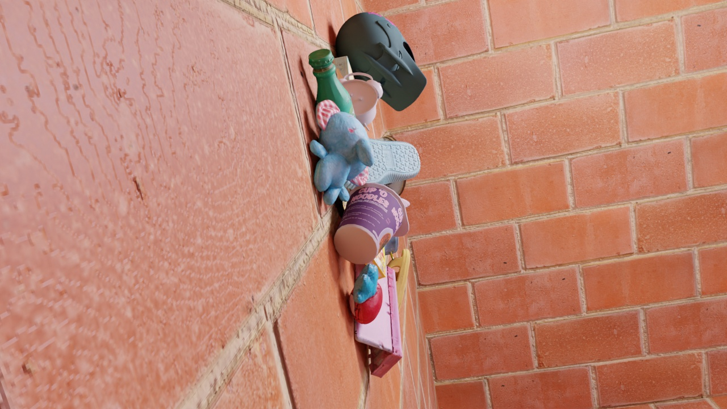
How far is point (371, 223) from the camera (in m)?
0.901
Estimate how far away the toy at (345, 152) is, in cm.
90.3
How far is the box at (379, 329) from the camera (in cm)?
109.0
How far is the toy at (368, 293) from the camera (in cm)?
95.7
